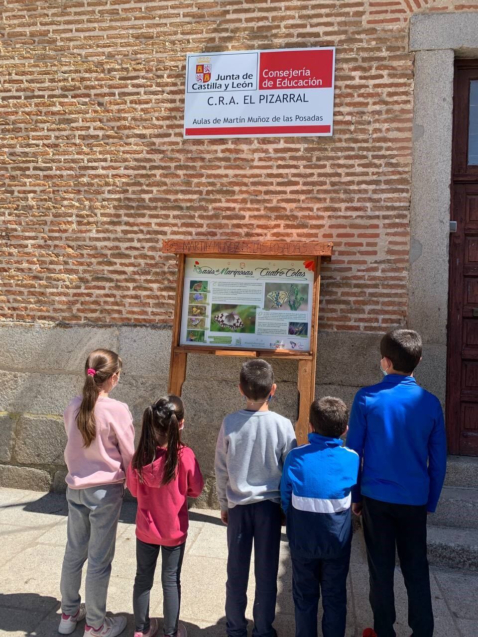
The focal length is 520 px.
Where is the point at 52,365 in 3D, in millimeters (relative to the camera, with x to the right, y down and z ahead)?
(-1900, 478, 5281)

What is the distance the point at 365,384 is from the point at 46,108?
13.9ft

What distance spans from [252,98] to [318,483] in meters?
3.81

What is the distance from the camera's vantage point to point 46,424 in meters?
5.22

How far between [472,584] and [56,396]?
13.1 feet

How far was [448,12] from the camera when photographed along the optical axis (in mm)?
4742

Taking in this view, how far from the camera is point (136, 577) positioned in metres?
2.77

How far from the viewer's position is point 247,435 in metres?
2.74

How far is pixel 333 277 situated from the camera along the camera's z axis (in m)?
4.77

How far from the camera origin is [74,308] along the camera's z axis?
526 centimetres

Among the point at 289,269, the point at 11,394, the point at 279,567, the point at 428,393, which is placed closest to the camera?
the point at 428,393

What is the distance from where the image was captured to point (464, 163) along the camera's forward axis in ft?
16.0

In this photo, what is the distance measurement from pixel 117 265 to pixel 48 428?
1.77 meters

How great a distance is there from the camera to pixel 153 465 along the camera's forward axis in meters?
2.70

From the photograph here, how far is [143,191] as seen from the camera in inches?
202

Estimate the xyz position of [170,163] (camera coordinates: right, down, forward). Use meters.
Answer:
(-0.68, -1.52, 5.11)

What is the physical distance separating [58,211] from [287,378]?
9.41ft

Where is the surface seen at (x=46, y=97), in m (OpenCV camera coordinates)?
(-1.98, -2.28, 5.36)

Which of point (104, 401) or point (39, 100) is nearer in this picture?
point (104, 401)

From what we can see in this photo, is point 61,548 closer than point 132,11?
Yes

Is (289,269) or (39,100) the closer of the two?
(289,269)

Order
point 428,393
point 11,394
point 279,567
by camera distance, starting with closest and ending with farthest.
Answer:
point 428,393, point 279,567, point 11,394

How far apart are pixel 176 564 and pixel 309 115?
156 inches
